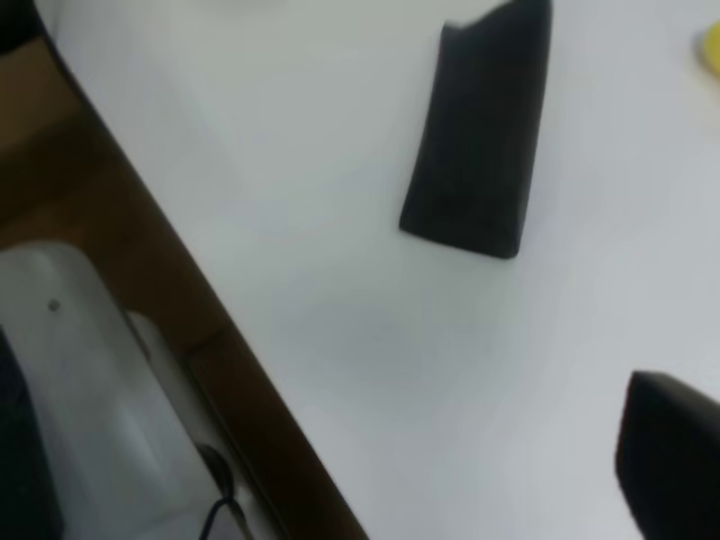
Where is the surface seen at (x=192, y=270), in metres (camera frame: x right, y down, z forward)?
(-0.101, -0.008, 0.403)

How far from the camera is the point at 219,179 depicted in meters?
0.418

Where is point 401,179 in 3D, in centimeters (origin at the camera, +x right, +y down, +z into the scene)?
(2.0, -6.3, 41.0)

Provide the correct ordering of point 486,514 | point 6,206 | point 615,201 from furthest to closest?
point 6,206 → point 615,201 → point 486,514

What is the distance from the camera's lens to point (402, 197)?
406 mm

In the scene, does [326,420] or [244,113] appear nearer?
[326,420]

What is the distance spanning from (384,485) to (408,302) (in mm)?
98

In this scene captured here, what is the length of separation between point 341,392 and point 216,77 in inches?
8.89

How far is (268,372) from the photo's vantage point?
368mm

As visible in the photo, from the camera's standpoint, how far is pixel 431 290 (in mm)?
380

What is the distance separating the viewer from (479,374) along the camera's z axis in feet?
1.180

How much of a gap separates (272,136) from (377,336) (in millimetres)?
147

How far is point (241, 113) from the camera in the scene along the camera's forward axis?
436 millimetres

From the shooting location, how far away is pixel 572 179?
403 millimetres

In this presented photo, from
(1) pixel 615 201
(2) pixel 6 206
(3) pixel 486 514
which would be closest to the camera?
(3) pixel 486 514

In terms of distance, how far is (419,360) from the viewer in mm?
365

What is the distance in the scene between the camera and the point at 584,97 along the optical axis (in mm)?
425

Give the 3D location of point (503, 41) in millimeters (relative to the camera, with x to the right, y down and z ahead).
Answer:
(82, -147, 419)

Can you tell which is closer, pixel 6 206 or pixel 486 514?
pixel 486 514

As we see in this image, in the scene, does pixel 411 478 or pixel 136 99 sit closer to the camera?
pixel 411 478

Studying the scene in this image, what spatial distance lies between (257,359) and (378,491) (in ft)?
0.310

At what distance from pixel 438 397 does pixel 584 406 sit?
73 millimetres

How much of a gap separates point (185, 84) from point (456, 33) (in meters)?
0.177
